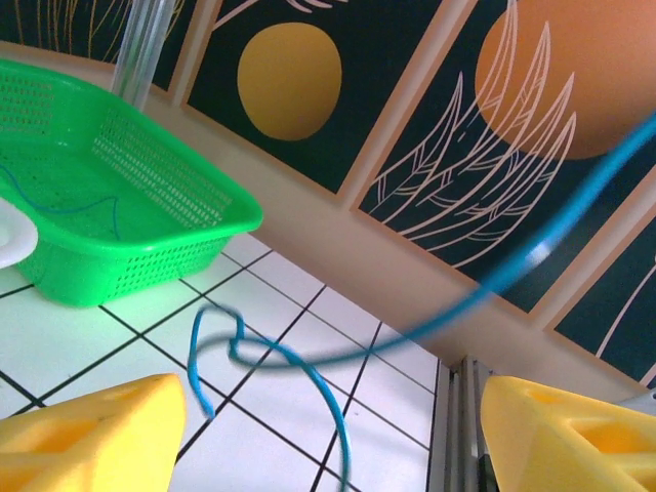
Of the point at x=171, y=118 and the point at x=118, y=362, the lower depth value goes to the point at x=118, y=362.
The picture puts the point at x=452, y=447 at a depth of 0.45 m.
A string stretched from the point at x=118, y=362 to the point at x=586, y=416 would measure 0.35 m.
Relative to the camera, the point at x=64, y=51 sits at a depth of 0.58 m.
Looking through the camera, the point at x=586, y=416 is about 0.07 m away.
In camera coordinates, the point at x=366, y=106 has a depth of 0.61 m.
